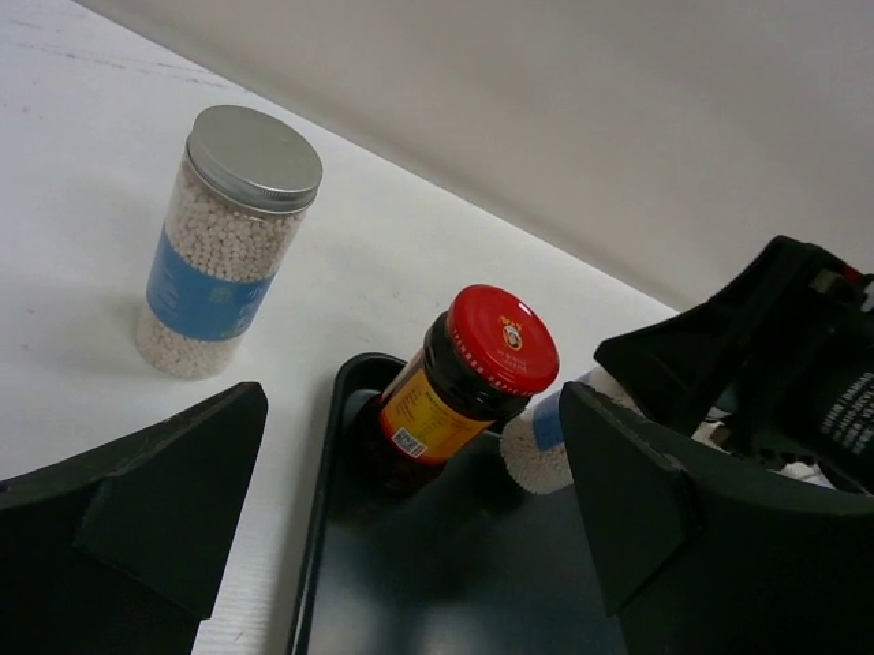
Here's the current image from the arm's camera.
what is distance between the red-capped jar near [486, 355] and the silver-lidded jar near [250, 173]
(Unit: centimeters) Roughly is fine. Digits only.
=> 13
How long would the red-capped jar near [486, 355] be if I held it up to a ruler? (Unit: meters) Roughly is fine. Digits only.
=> 0.14
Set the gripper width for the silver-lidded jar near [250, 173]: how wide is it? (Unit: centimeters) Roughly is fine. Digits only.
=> 5
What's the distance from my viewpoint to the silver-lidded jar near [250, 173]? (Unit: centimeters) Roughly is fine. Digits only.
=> 22
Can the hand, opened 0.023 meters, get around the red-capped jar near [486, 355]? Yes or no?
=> no
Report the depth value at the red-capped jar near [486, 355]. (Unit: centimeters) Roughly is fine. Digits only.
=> 25
